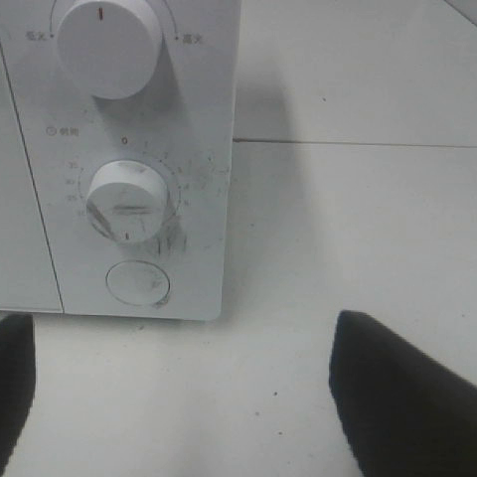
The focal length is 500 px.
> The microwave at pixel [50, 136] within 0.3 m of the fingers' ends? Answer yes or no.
yes
